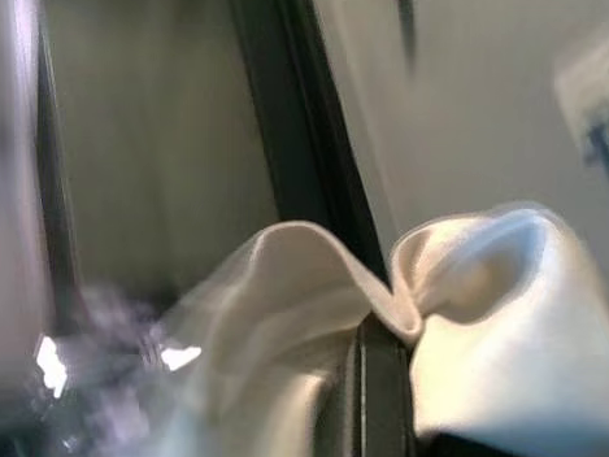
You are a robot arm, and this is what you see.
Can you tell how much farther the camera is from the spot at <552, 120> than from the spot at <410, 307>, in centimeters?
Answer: 41.4 centimetres
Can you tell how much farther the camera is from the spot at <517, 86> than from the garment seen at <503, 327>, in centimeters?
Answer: 46.4 centimetres
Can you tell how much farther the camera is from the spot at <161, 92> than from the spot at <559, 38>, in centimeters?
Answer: 34.2 centimetres
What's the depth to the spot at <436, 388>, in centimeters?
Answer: 6.8 centimetres
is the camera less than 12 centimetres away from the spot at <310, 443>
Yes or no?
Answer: yes
